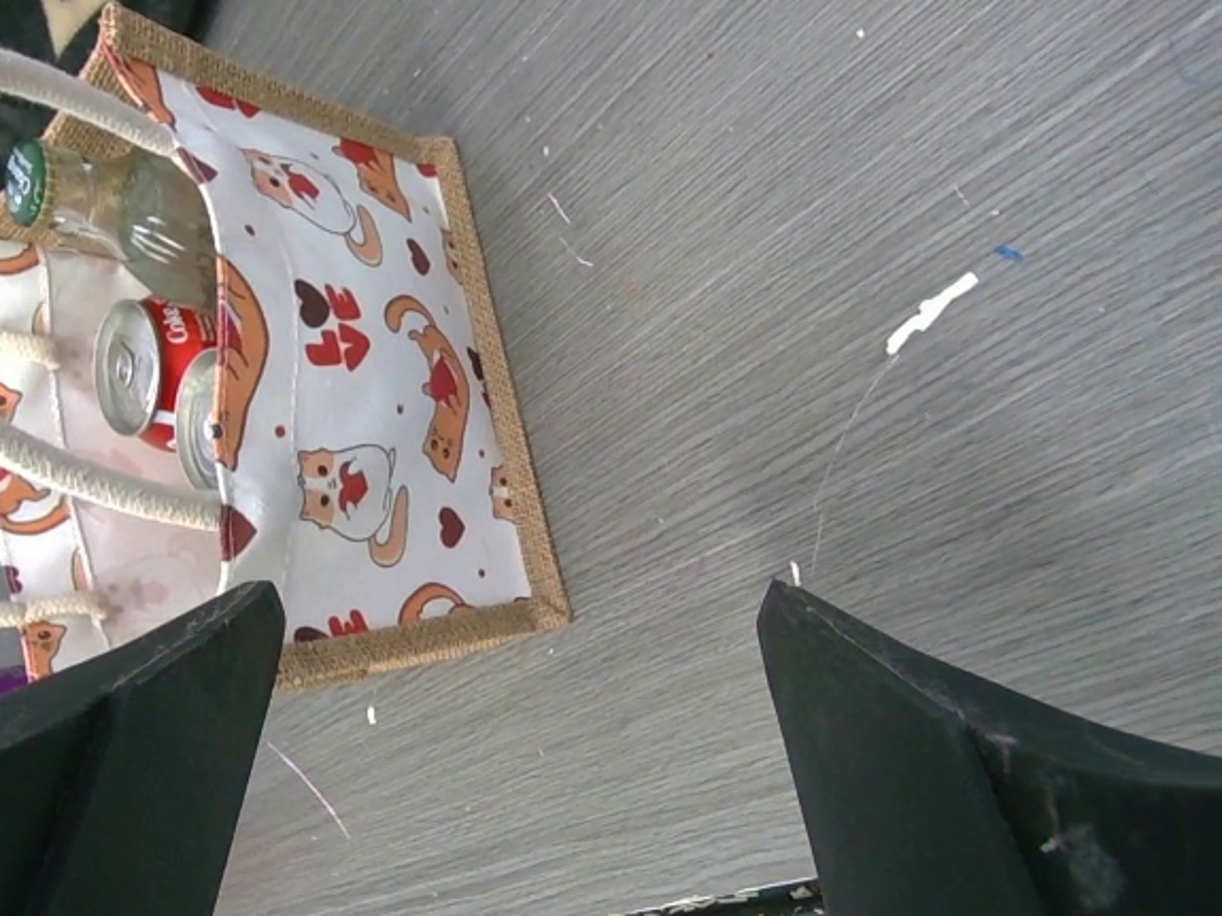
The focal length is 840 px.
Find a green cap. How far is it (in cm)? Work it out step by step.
Location: (28, 166)
Endpoints: (27, 141), (27, 226)
Span in the image = 226 - 141 = 85 px
True span ≈ 2.6 cm
Depth = focal length × true span / span in the image = 840 × 2.6 / 85 = 25.7 cm
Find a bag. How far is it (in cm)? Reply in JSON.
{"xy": [379, 485], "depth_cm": 27.9}
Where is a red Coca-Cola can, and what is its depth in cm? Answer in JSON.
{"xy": [151, 336], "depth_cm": 31.5}
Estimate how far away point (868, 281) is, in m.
0.26
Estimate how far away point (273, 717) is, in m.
0.47
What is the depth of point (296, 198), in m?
0.28
